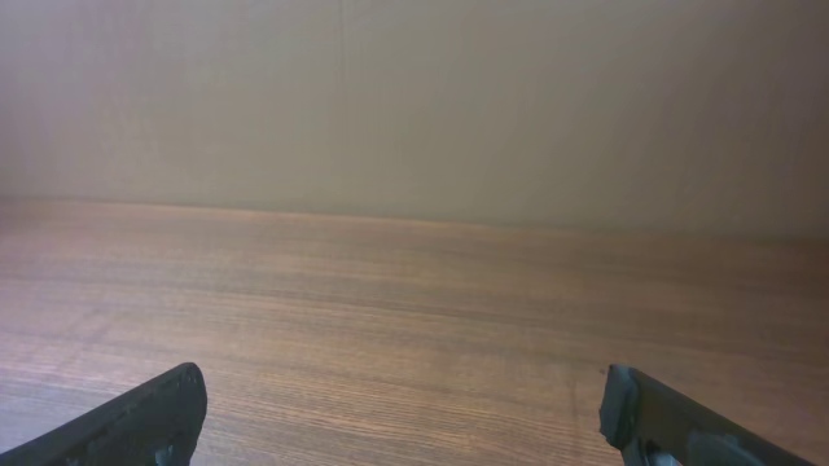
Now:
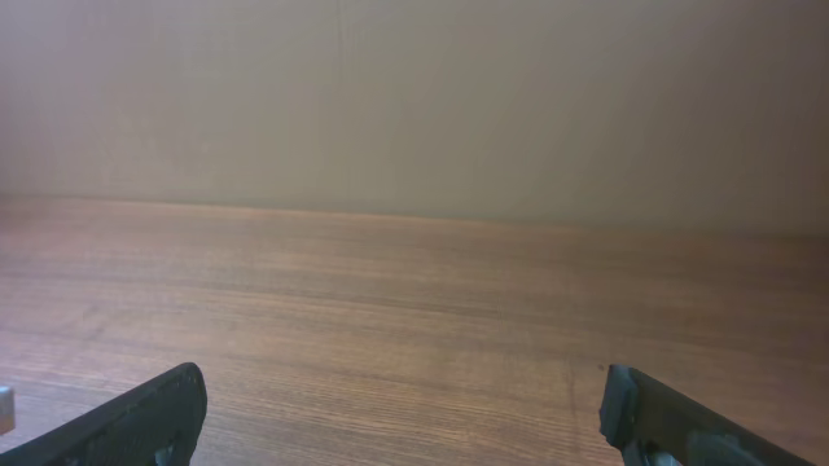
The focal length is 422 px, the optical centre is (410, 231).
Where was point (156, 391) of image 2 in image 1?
on the gripper
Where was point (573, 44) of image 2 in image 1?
[574, 49]
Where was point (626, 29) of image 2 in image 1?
[626, 34]
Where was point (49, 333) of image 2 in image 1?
[51, 335]
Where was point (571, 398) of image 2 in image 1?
[572, 401]
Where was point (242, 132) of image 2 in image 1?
[244, 135]
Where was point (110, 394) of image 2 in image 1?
[112, 396]
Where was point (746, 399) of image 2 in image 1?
[747, 403]
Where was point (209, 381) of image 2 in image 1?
[209, 383]
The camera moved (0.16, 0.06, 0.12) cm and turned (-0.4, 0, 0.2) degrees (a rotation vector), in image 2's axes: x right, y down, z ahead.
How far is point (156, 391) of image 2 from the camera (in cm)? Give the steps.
Match in image 1: it moves with the camera, so can't triangulate
Depth ≈ 7.6 cm
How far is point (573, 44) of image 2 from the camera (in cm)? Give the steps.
Match in image 1: (574, 49)
Lens distortion: small
With the camera's turn undone = (574, 49) rotated by (0.4, 0, -0.2) degrees = (574, 45)
Shift in x = 574 − 573 = 1 px, too small to triangulate
Depth ≈ 51.4 cm
